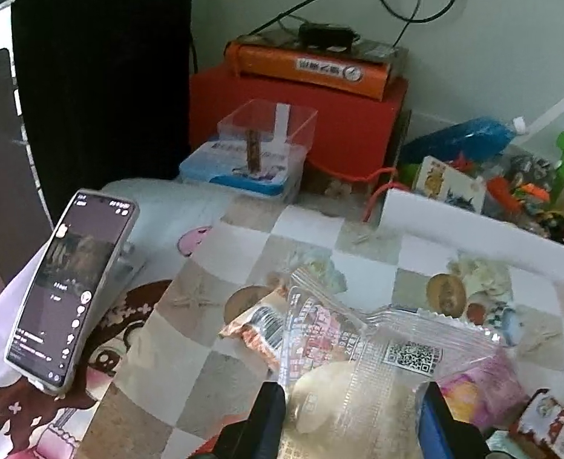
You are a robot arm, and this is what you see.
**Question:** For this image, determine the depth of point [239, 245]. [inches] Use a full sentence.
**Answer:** In camera coordinates, point [239, 245] has a depth of 13.5 in.

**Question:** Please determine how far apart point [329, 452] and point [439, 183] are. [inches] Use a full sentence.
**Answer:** The direct distance between point [329, 452] and point [439, 183] works out to 17.0 in.

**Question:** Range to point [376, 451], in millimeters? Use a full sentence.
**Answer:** Point [376, 451] is at a depth of 91 mm.

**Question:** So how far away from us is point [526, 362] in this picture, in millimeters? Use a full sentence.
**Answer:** The estimated depth of point [526, 362] from the camera is 254 mm.

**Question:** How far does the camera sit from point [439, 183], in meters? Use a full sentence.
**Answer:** Looking through the camera, point [439, 183] is about 0.460 m away.

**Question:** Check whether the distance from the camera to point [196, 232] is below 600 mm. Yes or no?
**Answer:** Yes

